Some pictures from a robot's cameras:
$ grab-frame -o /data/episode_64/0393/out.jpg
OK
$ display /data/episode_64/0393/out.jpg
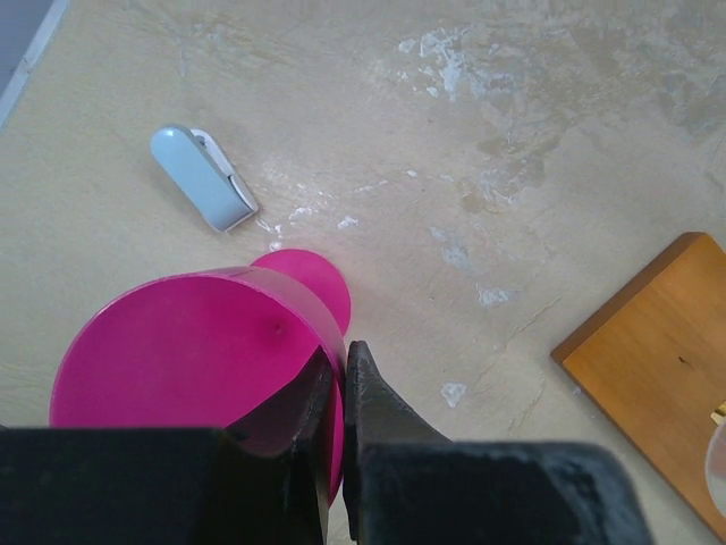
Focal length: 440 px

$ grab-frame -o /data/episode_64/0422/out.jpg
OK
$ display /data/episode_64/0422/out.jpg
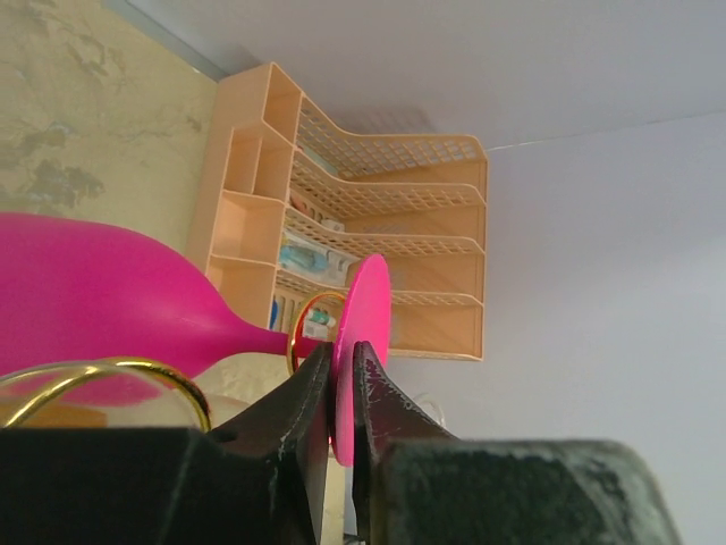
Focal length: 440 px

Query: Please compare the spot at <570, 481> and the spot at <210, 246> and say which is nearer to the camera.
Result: the spot at <570, 481>
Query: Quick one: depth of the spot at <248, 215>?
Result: ~55.3 centimetres
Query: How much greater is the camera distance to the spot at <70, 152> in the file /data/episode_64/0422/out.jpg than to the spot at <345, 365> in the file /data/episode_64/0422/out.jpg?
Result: ~27.1 centimetres
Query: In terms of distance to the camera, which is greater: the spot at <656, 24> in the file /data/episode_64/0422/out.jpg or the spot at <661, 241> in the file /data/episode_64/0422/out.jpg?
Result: the spot at <661, 241> in the file /data/episode_64/0422/out.jpg
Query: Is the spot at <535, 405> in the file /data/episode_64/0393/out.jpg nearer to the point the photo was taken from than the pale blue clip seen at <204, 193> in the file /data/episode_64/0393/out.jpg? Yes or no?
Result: no
